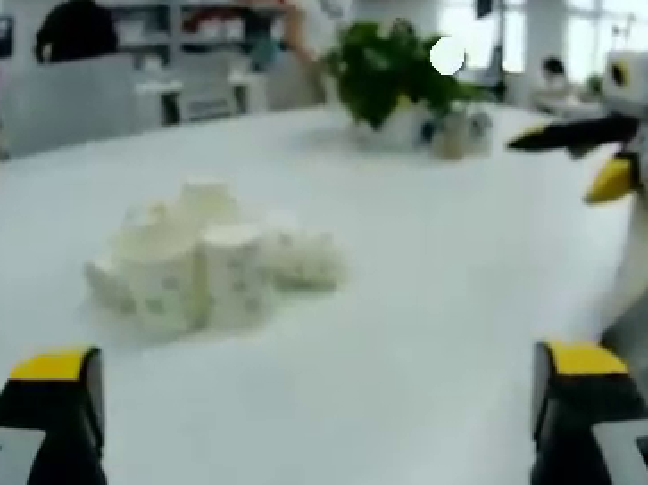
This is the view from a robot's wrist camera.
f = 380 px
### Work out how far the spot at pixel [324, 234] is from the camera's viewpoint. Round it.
36 cm

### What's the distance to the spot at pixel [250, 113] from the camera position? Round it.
297 cm

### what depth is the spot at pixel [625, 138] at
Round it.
28 cm

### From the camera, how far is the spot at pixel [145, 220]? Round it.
34 cm

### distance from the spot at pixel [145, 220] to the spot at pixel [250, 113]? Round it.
286 cm

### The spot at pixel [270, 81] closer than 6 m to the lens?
yes

